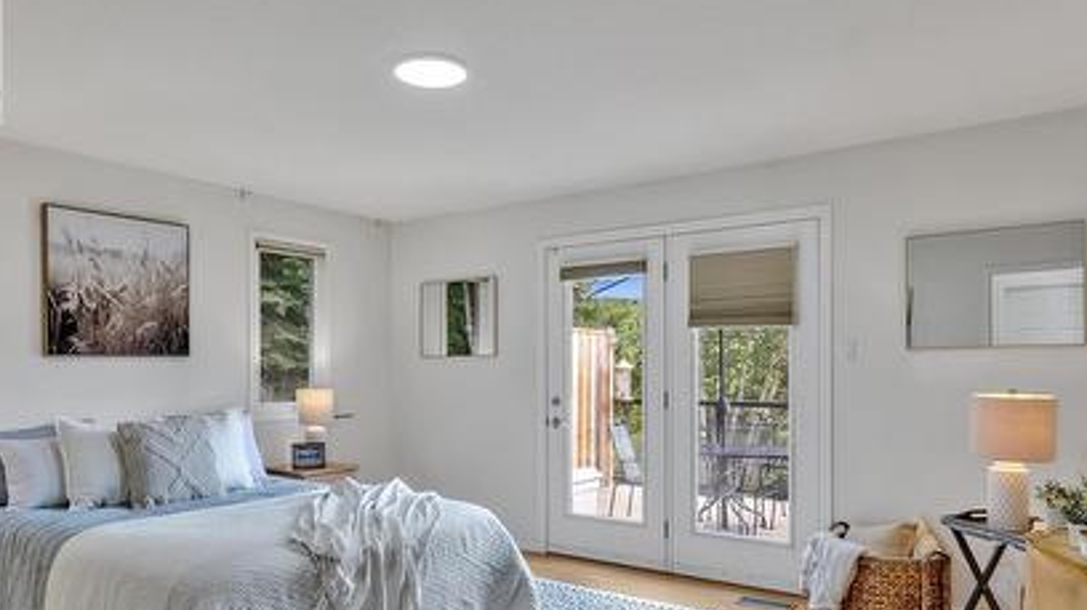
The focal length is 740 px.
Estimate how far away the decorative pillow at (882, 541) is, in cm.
361.1
